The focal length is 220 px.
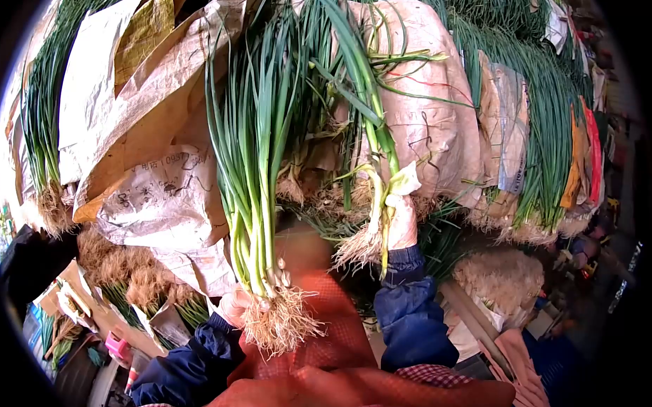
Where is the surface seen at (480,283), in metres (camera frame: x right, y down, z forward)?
(1.040, 0.555, 1.110)

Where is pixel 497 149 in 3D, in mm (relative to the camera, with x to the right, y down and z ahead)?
(595, -176, 550)

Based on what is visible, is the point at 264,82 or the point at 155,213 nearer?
the point at 264,82

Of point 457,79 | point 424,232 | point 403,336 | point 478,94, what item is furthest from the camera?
point 424,232

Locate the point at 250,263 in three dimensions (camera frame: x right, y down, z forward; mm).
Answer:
(-106, 86, 286)

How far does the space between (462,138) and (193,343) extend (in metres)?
0.701

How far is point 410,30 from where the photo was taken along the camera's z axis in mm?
348

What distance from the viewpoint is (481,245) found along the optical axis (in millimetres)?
1381

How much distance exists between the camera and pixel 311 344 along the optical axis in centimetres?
34.4

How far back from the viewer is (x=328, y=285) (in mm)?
543

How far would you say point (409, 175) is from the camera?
12.95 inches

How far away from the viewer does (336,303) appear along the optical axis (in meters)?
0.485

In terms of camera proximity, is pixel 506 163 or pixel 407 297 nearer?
pixel 407 297

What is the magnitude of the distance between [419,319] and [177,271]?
4.046ft

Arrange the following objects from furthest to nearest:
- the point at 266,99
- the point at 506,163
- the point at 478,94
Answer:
the point at 506,163 > the point at 478,94 > the point at 266,99

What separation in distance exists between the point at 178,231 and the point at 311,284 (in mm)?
926

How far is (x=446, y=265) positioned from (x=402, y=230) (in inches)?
37.24

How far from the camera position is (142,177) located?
353mm

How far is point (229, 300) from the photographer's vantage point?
0.271m

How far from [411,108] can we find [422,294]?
0.357m

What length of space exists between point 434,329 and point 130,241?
1.566 m

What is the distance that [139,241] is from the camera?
963 mm

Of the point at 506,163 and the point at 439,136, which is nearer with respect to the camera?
the point at 439,136
